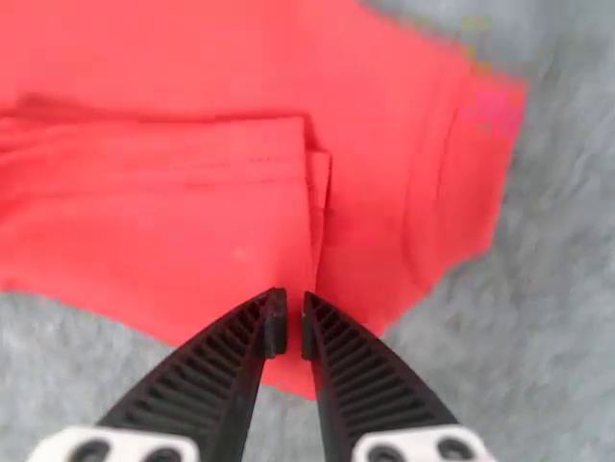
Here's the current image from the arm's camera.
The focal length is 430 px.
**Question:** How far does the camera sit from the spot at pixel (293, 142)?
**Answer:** Roughly 5.5 inches.

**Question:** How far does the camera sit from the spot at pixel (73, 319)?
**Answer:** Roughly 6.1 inches.

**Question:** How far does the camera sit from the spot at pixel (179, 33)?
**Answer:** Roughly 5.3 inches.

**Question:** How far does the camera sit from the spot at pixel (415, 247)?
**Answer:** Roughly 5.9 inches.

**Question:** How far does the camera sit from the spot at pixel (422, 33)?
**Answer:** Roughly 5.7 inches.

